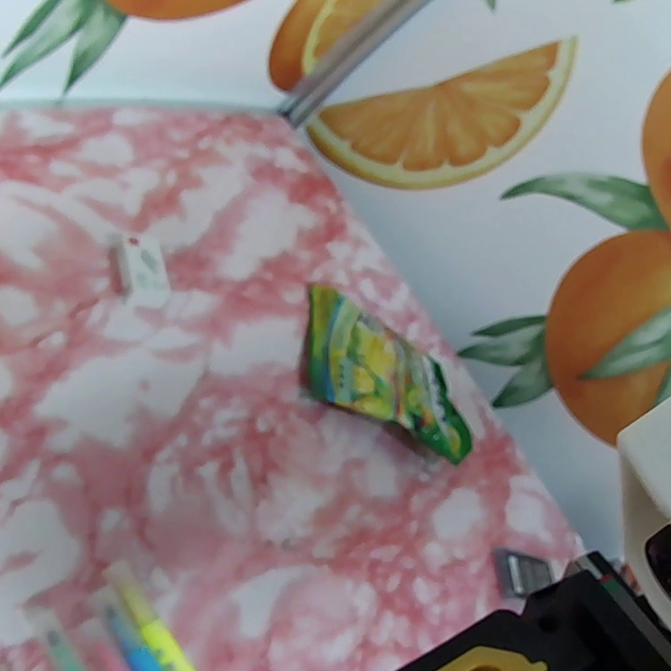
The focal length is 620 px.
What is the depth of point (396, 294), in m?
0.647
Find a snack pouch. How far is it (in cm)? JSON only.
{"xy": [363, 369], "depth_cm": 48.8}
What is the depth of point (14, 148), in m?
0.343
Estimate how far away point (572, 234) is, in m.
0.646
